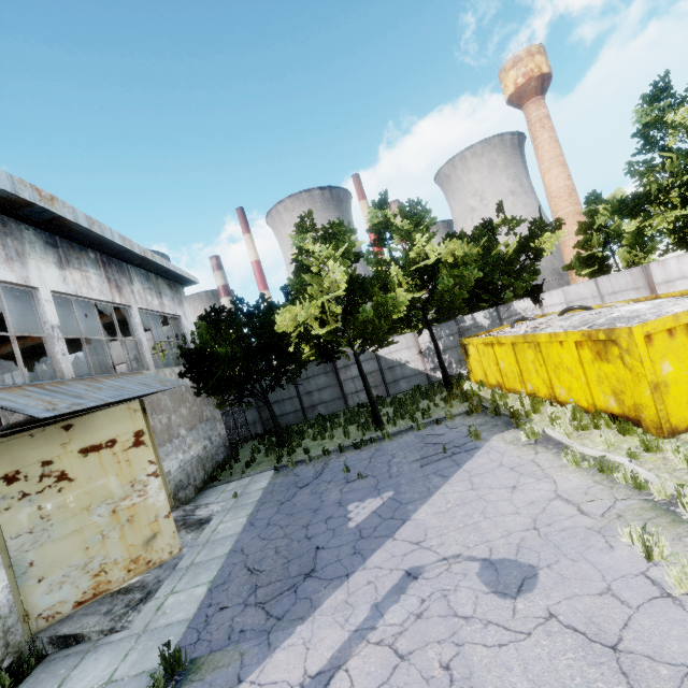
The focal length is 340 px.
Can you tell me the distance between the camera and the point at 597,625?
4.12 meters

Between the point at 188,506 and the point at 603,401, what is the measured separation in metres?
13.5

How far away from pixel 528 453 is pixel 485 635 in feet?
18.4

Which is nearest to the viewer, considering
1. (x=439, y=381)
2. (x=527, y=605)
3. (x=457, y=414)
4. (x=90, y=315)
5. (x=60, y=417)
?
(x=527, y=605)

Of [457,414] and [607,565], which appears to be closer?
[607,565]

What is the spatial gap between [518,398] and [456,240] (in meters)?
14.0

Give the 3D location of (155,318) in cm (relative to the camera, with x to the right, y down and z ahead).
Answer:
(-1018, -136, 1856)

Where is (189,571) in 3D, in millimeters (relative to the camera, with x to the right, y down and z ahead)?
(-3682, 5427, 8211)

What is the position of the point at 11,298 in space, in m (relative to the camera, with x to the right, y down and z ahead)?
(-13.87, -1.90, 14.34)

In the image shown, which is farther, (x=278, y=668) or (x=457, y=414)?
(x=457, y=414)

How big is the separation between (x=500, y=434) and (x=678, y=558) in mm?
6746

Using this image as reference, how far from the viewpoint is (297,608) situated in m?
5.89

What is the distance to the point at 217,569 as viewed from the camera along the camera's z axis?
26.0 ft

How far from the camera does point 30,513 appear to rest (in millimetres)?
7023

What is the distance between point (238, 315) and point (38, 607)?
33.5ft

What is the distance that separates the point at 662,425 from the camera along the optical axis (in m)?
7.68

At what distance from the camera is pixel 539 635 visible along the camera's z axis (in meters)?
4.20

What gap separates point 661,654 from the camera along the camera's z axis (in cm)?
362

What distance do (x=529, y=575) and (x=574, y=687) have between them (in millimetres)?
1621

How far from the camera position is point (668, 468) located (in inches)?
263

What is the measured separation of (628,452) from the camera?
23.9ft

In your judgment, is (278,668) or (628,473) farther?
(628,473)

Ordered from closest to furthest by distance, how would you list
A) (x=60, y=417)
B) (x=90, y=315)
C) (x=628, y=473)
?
1. (x=628, y=473)
2. (x=60, y=417)
3. (x=90, y=315)
